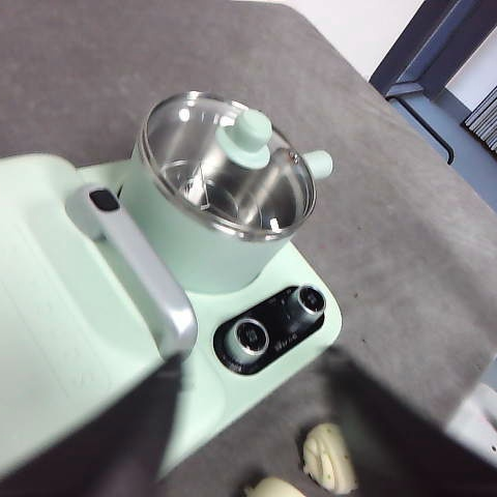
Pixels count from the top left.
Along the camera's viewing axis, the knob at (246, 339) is 0.379 m out.
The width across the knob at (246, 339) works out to 0.036 m.
